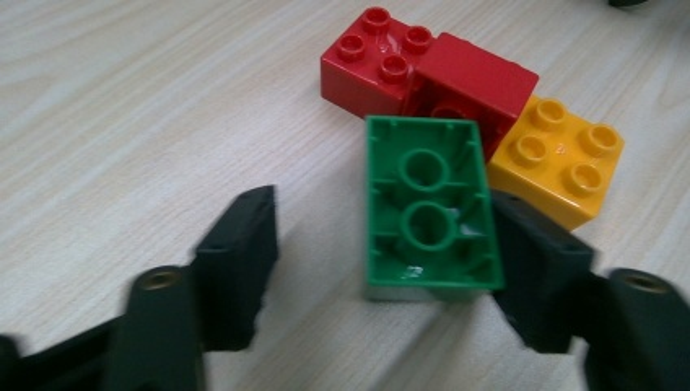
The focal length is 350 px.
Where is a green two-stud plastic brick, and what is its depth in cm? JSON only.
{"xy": [417, 155], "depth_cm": 8.2}
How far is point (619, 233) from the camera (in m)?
0.115
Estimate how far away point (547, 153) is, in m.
0.099
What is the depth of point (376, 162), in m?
0.089
